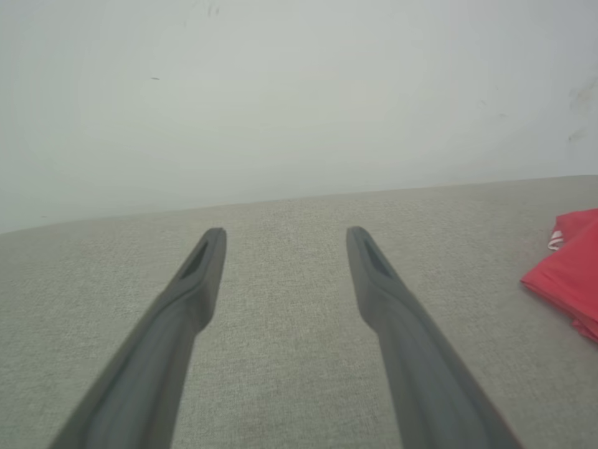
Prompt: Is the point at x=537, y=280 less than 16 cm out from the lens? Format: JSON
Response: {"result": false}

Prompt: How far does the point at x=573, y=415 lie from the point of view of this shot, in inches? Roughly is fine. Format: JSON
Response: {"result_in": 7}

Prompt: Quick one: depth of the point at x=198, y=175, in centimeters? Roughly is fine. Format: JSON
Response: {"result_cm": 57}

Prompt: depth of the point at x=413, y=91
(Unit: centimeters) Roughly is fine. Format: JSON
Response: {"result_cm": 55}

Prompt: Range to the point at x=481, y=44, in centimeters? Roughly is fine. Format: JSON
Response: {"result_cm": 52}

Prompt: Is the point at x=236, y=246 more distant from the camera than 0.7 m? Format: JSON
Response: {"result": false}

